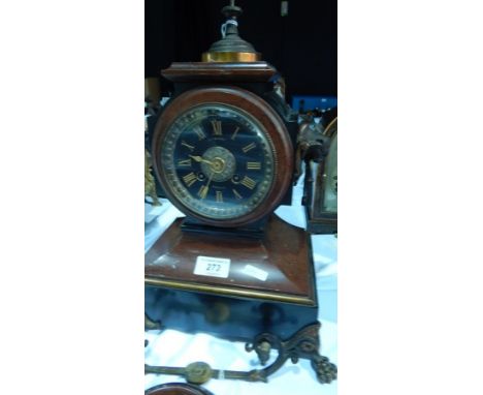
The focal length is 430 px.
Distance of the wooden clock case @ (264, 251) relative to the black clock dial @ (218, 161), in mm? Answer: 123
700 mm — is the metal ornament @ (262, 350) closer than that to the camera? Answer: yes
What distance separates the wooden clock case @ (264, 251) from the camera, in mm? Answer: 524
